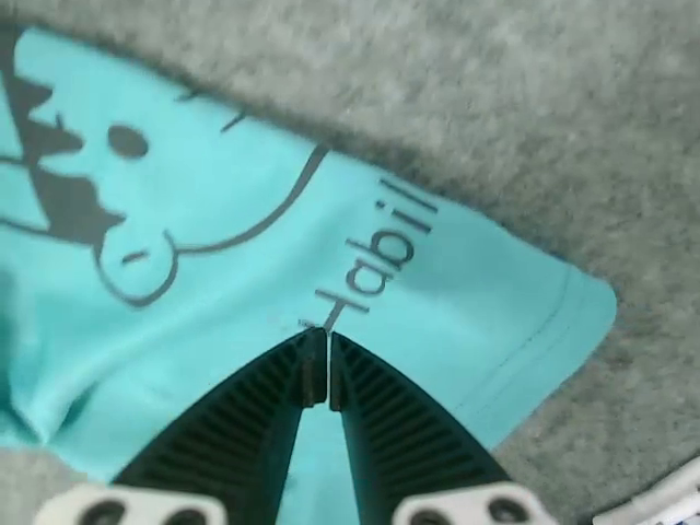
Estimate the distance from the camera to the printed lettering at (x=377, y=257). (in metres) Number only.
0.145
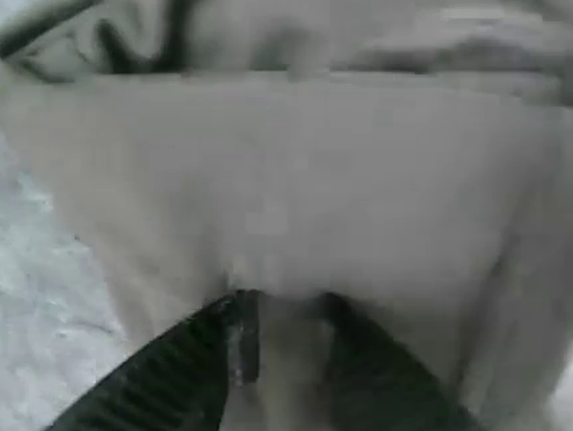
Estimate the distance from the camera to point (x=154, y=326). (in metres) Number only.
0.140
